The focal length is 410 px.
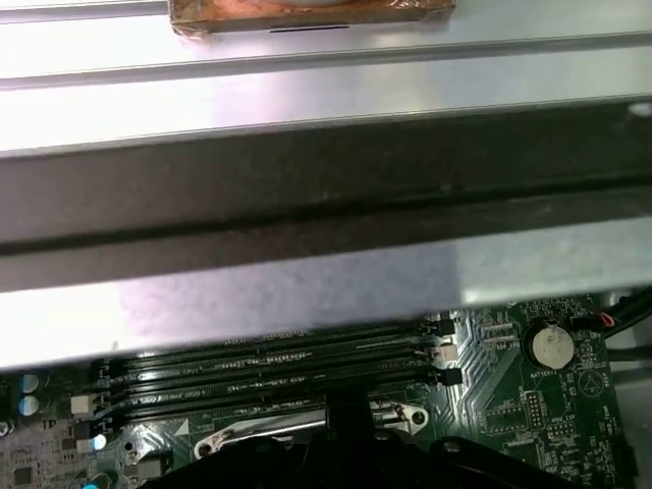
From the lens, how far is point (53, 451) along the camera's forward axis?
0.168 meters

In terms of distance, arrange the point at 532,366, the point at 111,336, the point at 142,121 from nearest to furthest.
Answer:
the point at 111,336 < the point at 532,366 < the point at 142,121

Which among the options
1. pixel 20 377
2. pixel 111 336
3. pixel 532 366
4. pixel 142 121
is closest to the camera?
pixel 111 336

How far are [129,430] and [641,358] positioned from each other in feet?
0.825

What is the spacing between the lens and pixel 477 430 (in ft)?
0.596

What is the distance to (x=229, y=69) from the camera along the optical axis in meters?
0.221

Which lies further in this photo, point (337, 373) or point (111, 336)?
point (337, 373)

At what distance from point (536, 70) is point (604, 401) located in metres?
0.184

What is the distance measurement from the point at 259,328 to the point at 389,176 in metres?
0.018

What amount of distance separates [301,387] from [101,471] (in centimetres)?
9.0

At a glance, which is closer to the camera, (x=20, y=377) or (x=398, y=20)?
(x=20, y=377)

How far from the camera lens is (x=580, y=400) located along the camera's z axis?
0.613 feet

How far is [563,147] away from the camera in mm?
39

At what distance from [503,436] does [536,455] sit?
0.017 meters

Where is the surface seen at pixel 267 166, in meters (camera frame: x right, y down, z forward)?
(-0.005, -0.007, 0.037)

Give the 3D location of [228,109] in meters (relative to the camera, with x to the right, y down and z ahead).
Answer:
(-0.052, -0.076, 0.220)

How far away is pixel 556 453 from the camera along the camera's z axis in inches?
7.19

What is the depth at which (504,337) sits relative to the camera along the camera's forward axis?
0.618 ft

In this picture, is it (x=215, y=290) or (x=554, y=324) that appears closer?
(x=215, y=290)

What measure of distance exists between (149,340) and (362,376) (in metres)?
0.156

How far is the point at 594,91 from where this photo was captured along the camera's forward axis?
0.238 metres

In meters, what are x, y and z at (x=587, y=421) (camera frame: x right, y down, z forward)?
(0.122, 0.080, 0.186)

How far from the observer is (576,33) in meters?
0.238
